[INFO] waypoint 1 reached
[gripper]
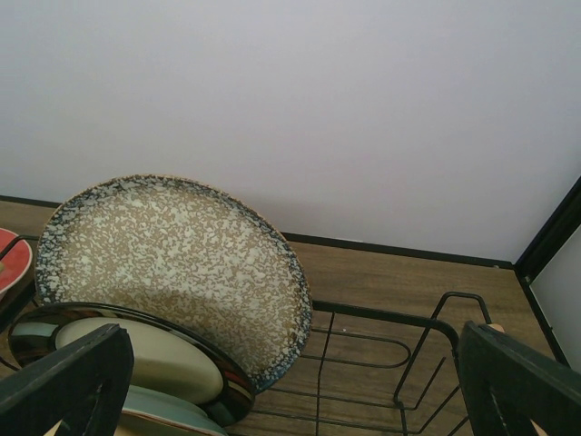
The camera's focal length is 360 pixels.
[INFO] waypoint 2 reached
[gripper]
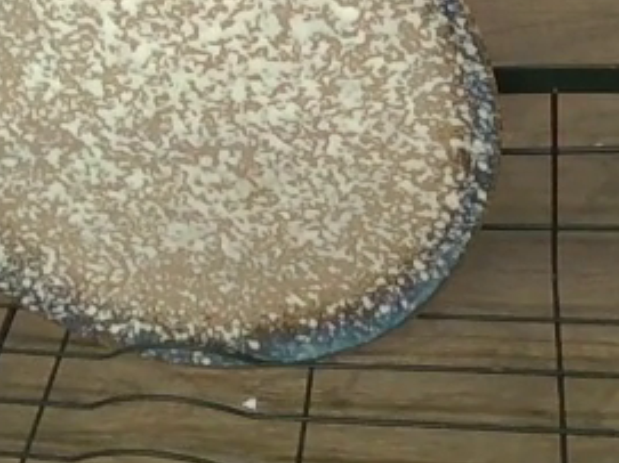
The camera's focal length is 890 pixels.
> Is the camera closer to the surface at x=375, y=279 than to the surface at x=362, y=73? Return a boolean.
False
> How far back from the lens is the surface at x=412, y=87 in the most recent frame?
34.3 centimetres.
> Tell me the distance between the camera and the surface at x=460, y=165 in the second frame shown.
35.6 centimetres.
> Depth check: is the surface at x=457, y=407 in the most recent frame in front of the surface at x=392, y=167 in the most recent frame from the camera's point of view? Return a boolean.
False
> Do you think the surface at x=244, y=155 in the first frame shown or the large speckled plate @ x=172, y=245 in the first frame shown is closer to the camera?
The large speckled plate @ x=172, y=245 in the first frame shown.
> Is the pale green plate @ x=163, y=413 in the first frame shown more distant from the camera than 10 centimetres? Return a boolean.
True
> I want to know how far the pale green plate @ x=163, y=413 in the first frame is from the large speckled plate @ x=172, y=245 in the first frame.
14.1 centimetres.
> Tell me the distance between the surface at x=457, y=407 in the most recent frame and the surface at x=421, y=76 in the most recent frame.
17.6 centimetres.
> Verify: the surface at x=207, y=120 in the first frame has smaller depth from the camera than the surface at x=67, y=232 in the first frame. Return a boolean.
False
